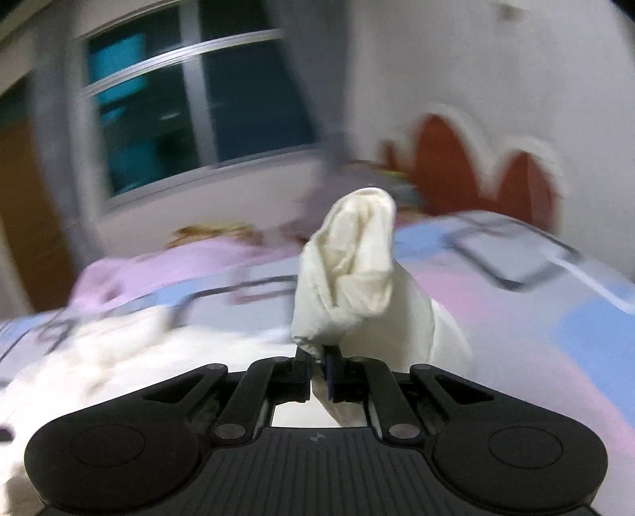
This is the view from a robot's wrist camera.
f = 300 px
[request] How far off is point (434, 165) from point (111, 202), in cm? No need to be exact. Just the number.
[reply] 208
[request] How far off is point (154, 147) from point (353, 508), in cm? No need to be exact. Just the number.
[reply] 219
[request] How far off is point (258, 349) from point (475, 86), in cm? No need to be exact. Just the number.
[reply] 124
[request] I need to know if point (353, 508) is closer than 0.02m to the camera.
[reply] No.
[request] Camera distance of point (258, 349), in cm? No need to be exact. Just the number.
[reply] 39
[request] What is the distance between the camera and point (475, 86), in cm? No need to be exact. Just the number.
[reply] 90
